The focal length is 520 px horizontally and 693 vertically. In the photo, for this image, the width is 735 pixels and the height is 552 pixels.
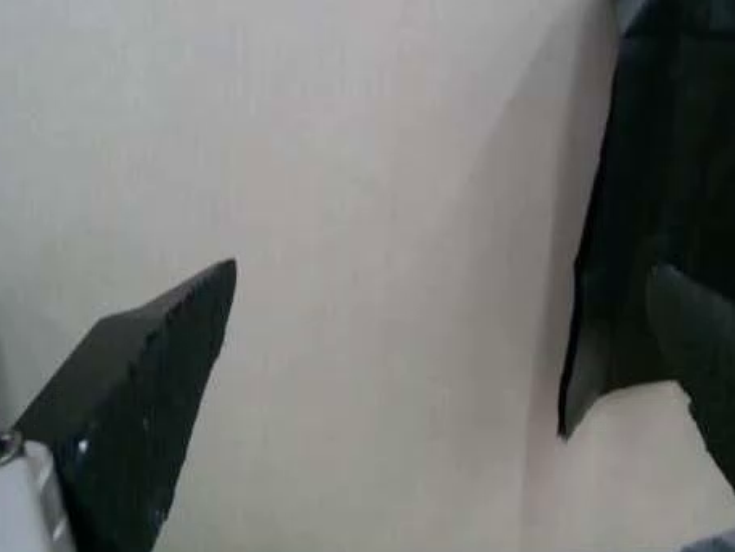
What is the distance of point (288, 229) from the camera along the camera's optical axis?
42.0 cm

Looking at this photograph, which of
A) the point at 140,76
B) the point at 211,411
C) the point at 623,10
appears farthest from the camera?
the point at 211,411

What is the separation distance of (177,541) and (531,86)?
17.48 inches

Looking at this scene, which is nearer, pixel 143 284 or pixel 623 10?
pixel 623 10

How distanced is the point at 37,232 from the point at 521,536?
1.576ft

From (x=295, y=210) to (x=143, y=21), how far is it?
14.3 cm

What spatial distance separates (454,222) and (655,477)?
11.94 inches

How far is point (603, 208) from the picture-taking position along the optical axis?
35.5cm

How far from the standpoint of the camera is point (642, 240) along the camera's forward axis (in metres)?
0.41

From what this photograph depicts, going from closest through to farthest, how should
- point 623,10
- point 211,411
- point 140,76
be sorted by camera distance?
point 623,10
point 140,76
point 211,411

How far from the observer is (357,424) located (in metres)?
0.47

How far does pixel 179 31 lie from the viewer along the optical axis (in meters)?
0.38

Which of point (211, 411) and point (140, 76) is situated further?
point (211, 411)

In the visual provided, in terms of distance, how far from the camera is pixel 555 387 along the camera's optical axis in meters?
0.47

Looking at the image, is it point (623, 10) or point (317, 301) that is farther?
point (317, 301)

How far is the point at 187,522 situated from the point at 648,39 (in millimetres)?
486

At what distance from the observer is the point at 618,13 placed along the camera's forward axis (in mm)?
322

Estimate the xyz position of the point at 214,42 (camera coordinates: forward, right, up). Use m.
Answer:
(0.379, -0.108, 0.125)

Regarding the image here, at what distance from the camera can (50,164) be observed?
1.294 feet

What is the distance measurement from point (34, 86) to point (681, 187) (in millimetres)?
487

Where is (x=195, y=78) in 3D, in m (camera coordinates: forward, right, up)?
(0.384, -0.123, 0.107)

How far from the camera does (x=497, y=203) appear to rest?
42.4cm

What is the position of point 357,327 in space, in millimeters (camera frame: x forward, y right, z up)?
(447, -7, -33)
